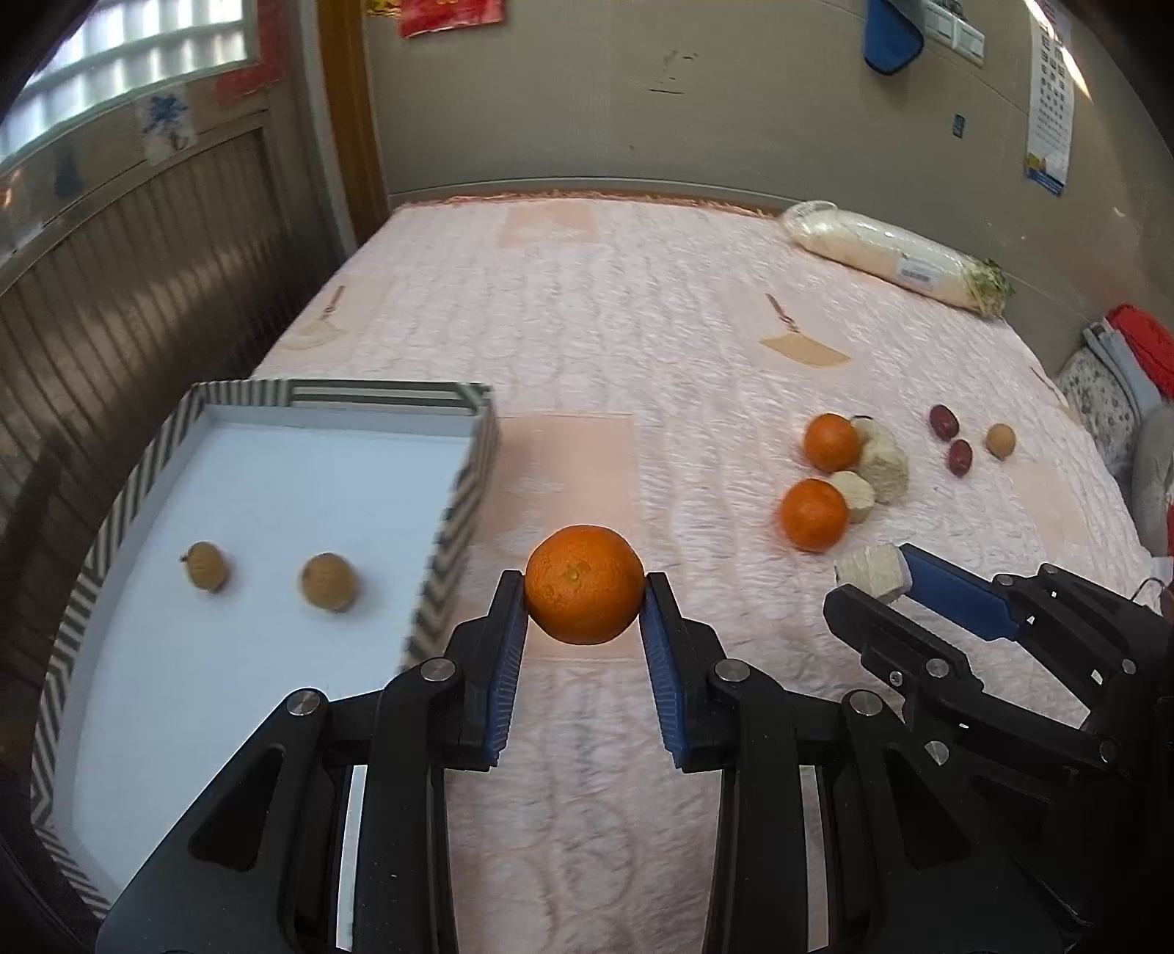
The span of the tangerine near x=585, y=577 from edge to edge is 3.1 cm.
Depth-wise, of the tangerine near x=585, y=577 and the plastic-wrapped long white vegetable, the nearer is the tangerine.
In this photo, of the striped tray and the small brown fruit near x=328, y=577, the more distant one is the striped tray.
